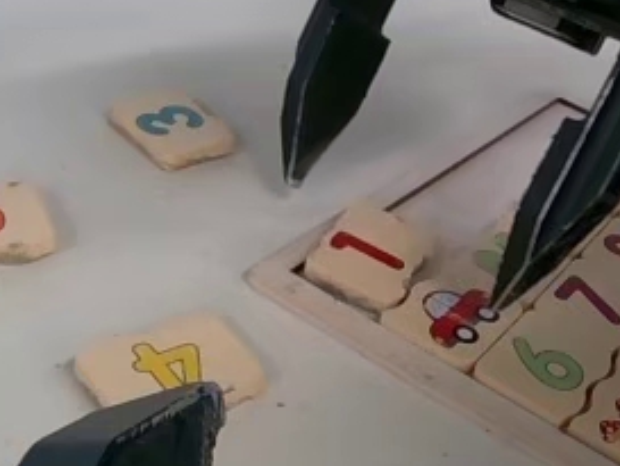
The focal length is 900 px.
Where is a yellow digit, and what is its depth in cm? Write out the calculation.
Position in the image: (176, 360)
Edges: (134, 364), (200, 367)
Size in the image = √((200 - 134)² + (367 - 364)²) = 66 px
Actual size ≈ 1.5 cm
Depth = focal length × actual size / size in the image = 900 × 1.5 / 66 = 20.5 cm
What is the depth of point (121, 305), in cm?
22.3
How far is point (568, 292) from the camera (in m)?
0.27
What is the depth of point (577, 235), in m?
0.23
